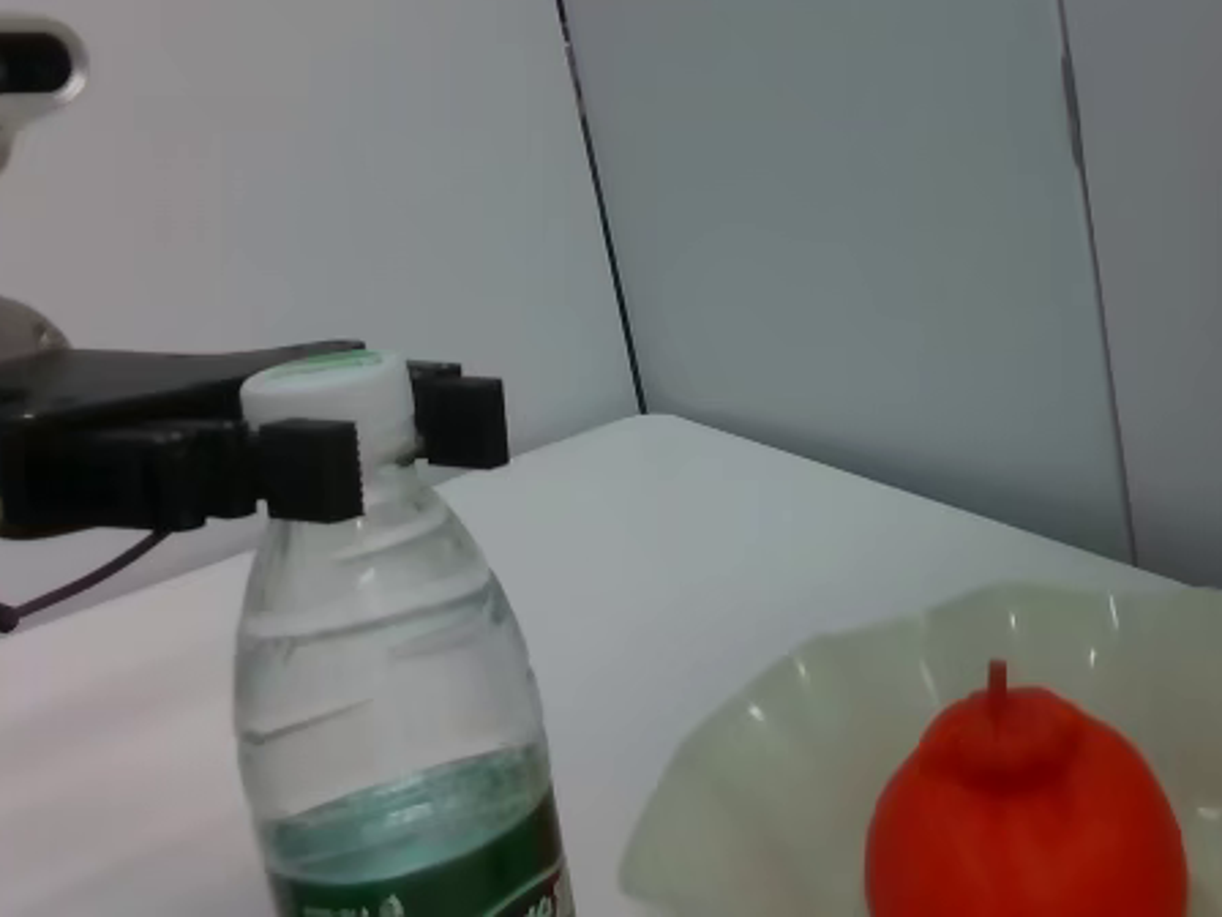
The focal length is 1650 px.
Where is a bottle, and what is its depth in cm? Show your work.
Position in the image: (391, 746)
Endpoints: (235, 670), (515, 624)
Span in the image = sqrt((515 - 235)^2 + (670 - 624)^2) = 284 px
Actual span: about 5.8 cm
Depth = focal length * actual span / span in the image = 1650 * 5.8 / 284 = 33.7 cm
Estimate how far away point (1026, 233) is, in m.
0.72
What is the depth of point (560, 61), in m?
0.98
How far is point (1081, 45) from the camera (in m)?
0.67
